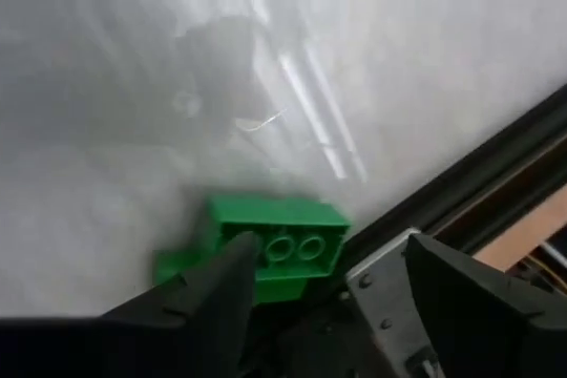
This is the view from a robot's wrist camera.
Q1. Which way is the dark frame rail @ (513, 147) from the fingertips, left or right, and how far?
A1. 12.3cm to the right.

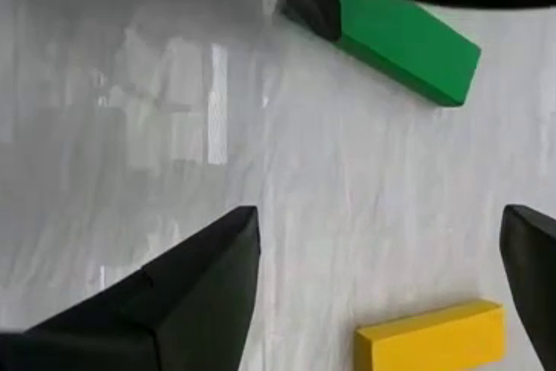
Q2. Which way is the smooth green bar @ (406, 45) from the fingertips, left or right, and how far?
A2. 2.3cm to the right.

